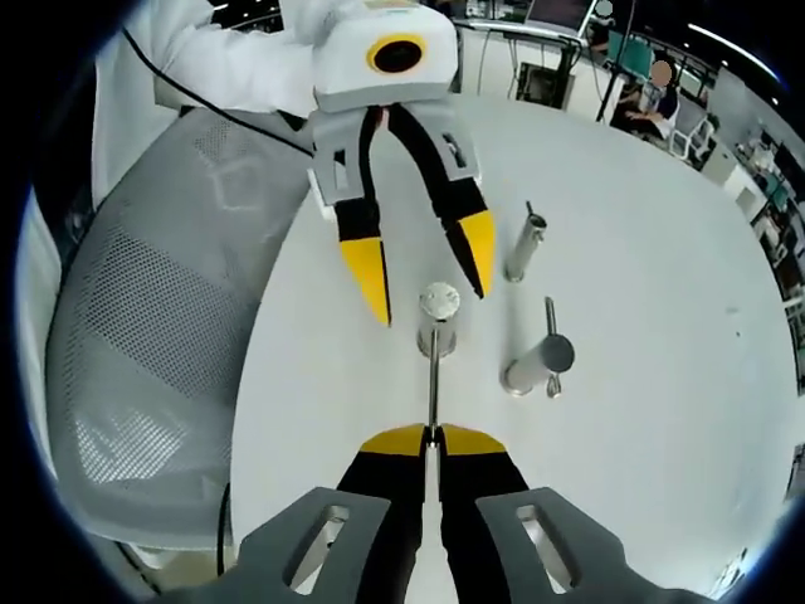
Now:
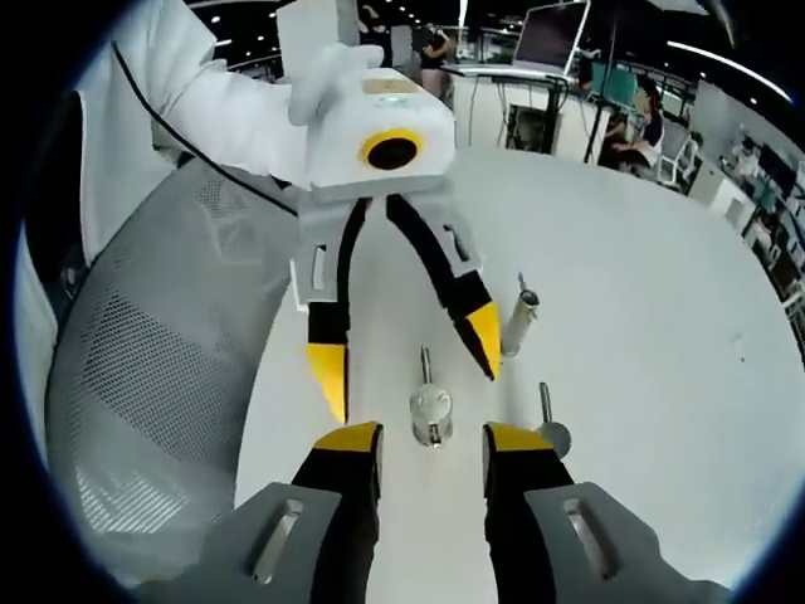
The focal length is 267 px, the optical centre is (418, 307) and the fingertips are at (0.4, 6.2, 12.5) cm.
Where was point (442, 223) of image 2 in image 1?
[441, 132]
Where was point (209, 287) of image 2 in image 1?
[212, 230]
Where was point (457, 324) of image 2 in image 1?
[449, 232]
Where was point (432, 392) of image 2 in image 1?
[442, 289]
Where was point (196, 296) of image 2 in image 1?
[200, 238]
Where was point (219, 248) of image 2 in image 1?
[221, 195]
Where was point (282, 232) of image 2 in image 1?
[284, 177]
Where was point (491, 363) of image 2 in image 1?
[481, 275]
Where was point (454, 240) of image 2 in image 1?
[454, 151]
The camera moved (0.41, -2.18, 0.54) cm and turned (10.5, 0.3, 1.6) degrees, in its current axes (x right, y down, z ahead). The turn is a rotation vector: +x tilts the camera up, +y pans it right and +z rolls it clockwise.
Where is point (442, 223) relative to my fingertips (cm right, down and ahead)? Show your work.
Match in image 1: (441, 132)
Lens distortion: too large to triangulate
Depth by eye ≈ 15.4 cm
Right of the camera ≈ 1.4 cm
Down from the camera ≈ -5.0 cm
From the fingertips = (right, down, depth) − fingertips = (1.4, -5.0, 15.4) − (0.4, 6.2, 12.5) = (1.0, -11.2, 2.9) cm
Between the fingers? no
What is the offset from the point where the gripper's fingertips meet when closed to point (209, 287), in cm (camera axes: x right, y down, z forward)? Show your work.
Match in image 1: (212, 230)
Lens distortion: too large to triangulate
Depth by eye ≈ 20.0 cm
Right of the camera ≈ -20.3 cm
Down from the camera ≈ -1.9 cm
From the fingertips = (right, down, depth) − fingertips = (-20.3, -1.9, 20.0) − (0.4, 6.2, 12.5) = (-20.7, -8.1, 7.5) cm
Between the fingers? no
